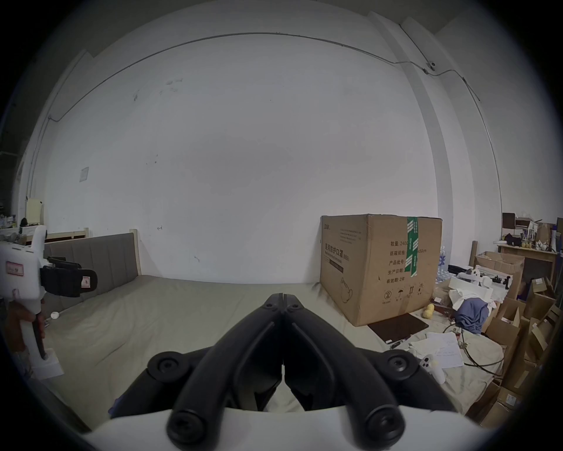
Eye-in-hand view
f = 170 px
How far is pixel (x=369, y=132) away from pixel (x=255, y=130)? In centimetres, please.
97.6
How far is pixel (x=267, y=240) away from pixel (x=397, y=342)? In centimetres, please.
98.7
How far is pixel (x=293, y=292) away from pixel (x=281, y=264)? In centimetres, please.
23.7
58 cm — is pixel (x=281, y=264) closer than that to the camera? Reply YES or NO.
NO
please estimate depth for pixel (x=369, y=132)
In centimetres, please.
119.4
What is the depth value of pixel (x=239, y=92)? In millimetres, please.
1110
